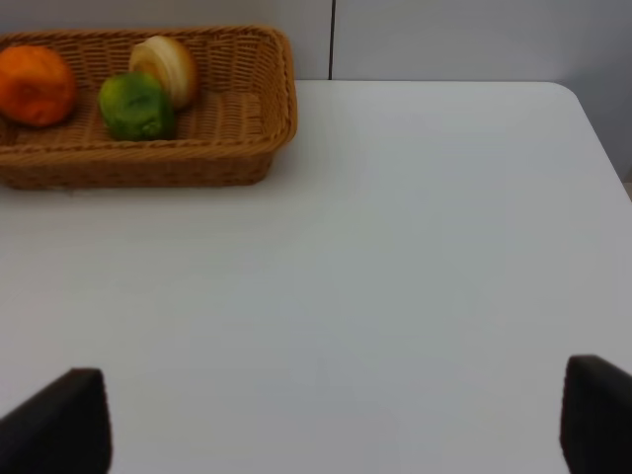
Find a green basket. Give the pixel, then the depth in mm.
I don't see a green basket.
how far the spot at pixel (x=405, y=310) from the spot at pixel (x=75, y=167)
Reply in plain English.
It comes to 297 mm.
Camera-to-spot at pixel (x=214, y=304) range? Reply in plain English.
Roughly 462 mm.
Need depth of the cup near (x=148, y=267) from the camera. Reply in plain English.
I can't spot any cup.
